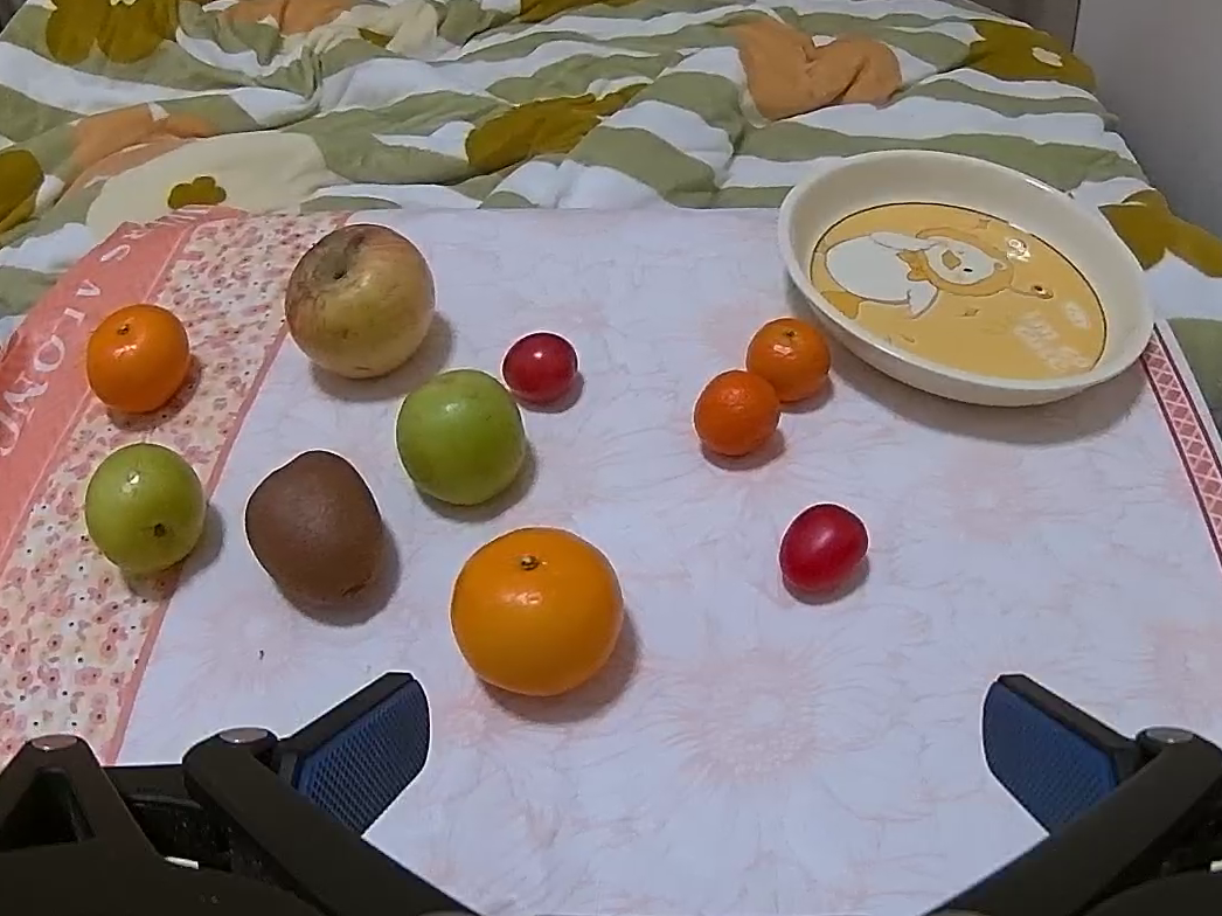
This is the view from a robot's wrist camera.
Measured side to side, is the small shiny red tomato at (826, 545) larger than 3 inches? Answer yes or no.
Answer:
No
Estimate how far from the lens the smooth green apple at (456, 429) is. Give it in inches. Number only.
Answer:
12.9
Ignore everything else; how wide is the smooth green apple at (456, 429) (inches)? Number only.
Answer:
2.0
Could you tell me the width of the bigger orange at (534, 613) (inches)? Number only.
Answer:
2.2
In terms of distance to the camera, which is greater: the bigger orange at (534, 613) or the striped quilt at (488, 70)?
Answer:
striped quilt
